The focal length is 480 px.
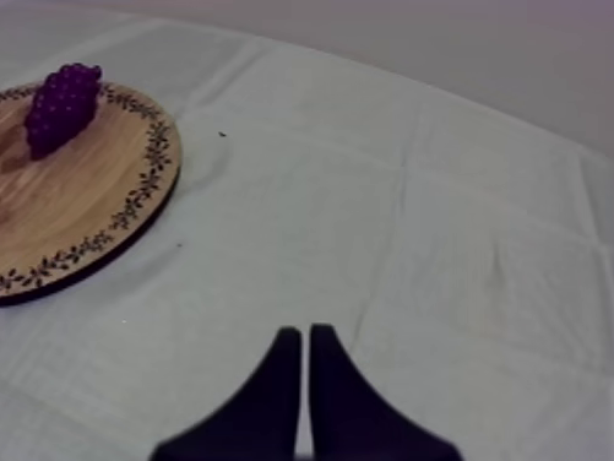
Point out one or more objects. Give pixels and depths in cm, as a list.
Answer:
- board [21, 196]: 32.7 cm
- grapes [63, 108]: 35.3 cm

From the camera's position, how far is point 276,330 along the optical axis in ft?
0.976

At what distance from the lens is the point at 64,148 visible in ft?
1.216

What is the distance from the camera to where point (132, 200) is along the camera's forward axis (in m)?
0.338

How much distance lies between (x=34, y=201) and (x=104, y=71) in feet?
0.717

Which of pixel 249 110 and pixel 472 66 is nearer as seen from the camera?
pixel 249 110

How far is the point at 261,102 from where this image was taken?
18.99 inches

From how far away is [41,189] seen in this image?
33.6 cm

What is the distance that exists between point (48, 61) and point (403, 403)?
1.706 feet

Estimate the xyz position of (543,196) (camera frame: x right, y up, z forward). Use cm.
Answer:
(25.3, 3.7, 46.6)

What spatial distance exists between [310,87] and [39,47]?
0.352 m

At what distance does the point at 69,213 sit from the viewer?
1.058 feet

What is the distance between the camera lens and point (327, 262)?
1.138 ft

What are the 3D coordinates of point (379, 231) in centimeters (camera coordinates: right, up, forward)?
(5.8, 0.0, 37.9)

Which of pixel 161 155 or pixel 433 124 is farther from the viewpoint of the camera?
pixel 433 124

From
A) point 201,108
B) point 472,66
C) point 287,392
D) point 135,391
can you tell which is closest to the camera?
point 287,392

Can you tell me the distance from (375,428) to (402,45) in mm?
577

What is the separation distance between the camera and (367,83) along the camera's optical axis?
55.3 cm
